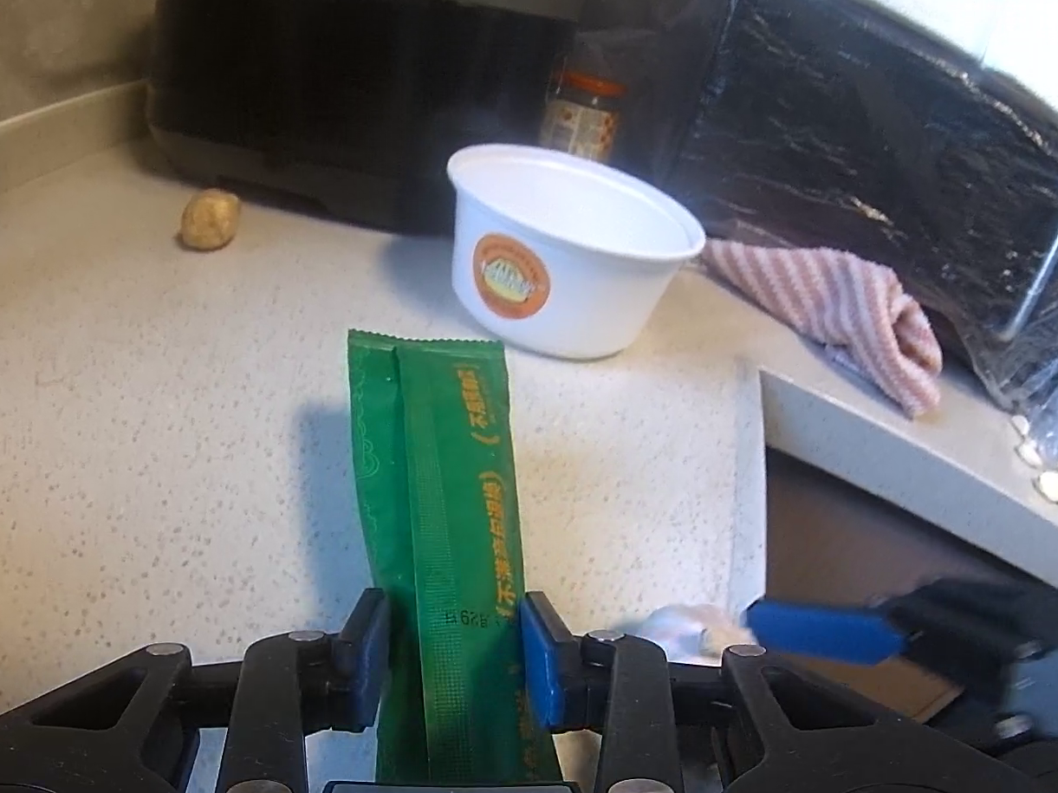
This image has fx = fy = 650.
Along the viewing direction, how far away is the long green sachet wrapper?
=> 18.5 cm
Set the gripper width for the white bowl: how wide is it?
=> 11.3 cm
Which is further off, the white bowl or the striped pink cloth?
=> the striped pink cloth
